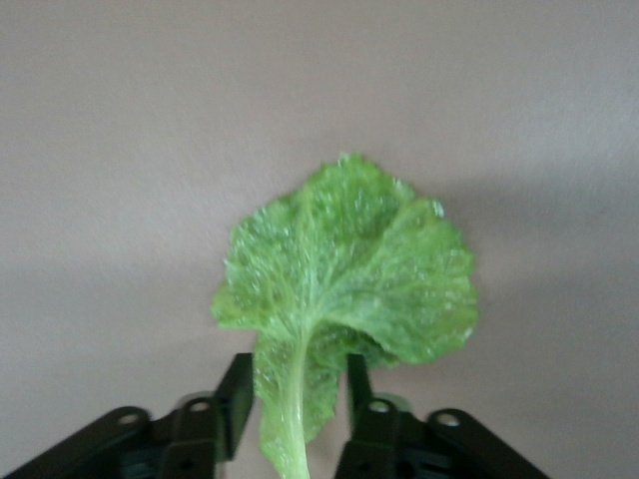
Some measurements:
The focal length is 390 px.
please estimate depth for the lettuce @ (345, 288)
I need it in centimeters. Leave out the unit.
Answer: 18.9
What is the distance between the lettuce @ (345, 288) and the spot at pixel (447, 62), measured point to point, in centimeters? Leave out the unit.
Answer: 12.4
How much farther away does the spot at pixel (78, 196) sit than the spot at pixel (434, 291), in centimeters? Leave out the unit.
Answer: 3.2
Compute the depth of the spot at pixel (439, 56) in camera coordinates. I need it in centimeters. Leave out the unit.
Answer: 19.2
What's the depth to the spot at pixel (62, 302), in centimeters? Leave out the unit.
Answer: 22.4
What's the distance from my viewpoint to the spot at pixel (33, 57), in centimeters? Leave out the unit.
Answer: 21.2
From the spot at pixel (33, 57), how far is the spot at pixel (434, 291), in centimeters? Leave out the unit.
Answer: 24.9
